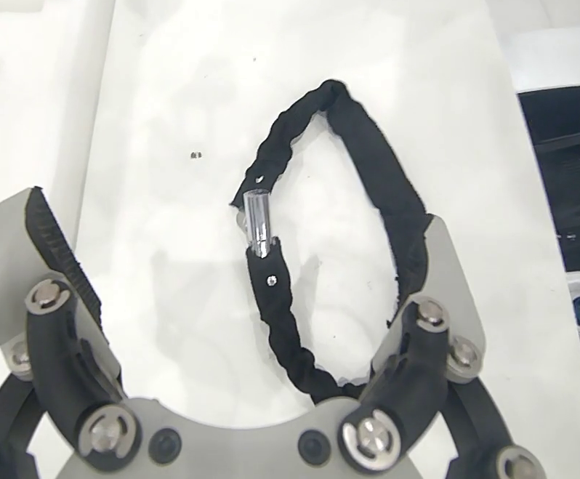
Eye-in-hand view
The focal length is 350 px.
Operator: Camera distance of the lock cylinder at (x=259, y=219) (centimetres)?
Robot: 25.1 cm
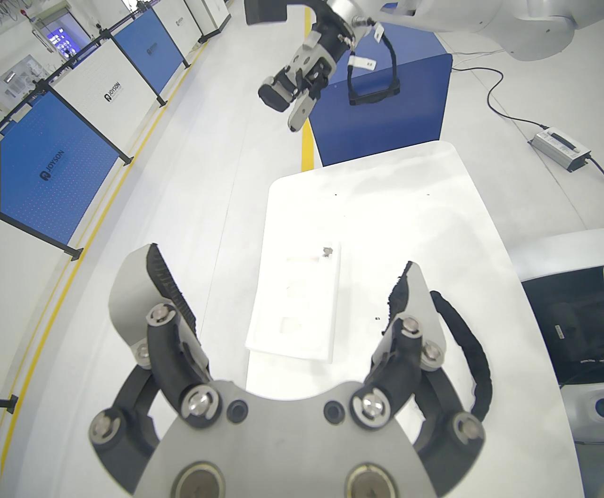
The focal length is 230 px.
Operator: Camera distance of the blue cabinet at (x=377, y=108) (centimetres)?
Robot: 66.9 cm
